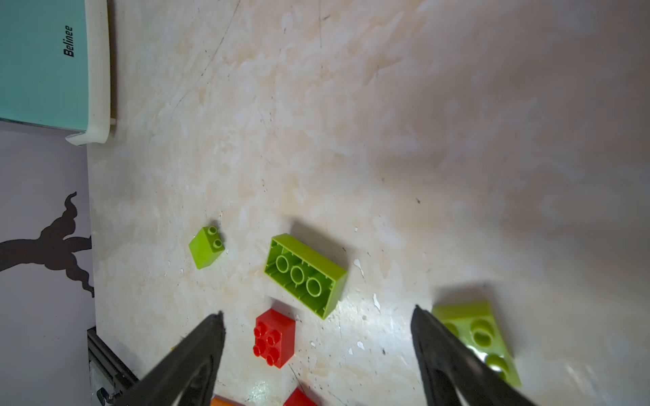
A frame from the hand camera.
> Does the lime green brick at pixel [206, 246] miss out on being the more distant of it and the narrow lime-green brick at pixel [312, 278] from the lens?
no
> If the narrow lime-green brick at pixel [312, 278] is pushed straight away from the lime green brick at pixel [206, 246], which way does the narrow lime-green brick at pixel [312, 278] slide in the image, left or right?
right
> Considering only the narrow lime-green brick at pixel [312, 278] and the lime green brick at pixel [206, 246], is the lime green brick at pixel [206, 246] in the background or the foreground?
the background
> If you subtract the horizontal image position of the lime green brick at pixel [206, 246] from that of the narrow lime-green brick at pixel [312, 278], measured from the left edge, is the result positive?
yes
